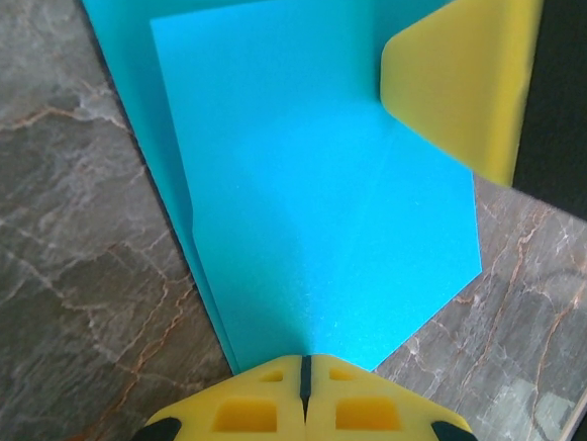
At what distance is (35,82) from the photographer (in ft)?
0.18

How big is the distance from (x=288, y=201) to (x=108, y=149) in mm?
36

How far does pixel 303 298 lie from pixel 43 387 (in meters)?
0.05

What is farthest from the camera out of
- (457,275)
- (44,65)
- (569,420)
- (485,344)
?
(569,420)

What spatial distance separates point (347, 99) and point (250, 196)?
1.28 inches

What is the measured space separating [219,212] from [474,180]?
0.297 ft

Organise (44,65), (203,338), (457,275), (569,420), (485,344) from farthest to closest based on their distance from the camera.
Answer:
1. (569,420)
2. (485,344)
3. (457,275)
4. (203,338)
5. (44,65)

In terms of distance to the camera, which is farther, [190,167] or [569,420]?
[569,420]

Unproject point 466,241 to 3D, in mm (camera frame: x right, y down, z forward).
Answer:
(57, 7, 130)

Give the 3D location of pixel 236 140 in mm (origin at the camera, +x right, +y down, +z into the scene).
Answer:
(-11, -15, 75)

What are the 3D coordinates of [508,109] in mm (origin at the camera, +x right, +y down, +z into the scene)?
(36, -18, 65)

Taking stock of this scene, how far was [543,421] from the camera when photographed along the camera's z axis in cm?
20.3

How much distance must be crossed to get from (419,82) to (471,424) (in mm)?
137

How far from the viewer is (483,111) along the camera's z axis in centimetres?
6.9

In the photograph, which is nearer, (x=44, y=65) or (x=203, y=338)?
(x=44, y=65)

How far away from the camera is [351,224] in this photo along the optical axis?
0.10 metres

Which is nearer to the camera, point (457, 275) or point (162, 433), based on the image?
point (162, 433)

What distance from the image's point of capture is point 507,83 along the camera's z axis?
0.211 feet

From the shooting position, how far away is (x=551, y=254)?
175 millimetres

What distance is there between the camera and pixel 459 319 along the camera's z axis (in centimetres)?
13.5

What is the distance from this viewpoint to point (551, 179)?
66 millimetres

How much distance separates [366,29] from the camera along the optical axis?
0.296ft
